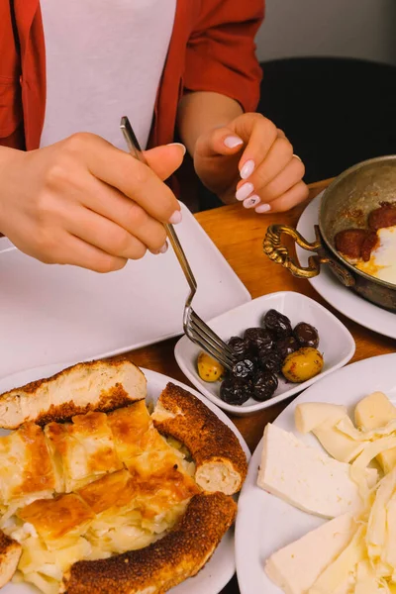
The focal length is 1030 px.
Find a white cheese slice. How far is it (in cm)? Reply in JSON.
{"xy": [308, 476], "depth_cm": 61.4}
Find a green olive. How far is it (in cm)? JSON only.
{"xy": [302, 364], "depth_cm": 68.5}
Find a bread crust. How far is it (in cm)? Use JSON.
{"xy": [200, 435], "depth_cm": 62.7}
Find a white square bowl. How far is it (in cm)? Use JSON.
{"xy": [251, 317], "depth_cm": 73.4}
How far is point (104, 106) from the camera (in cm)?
88.4
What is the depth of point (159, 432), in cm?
64.0
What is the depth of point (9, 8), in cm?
77.0
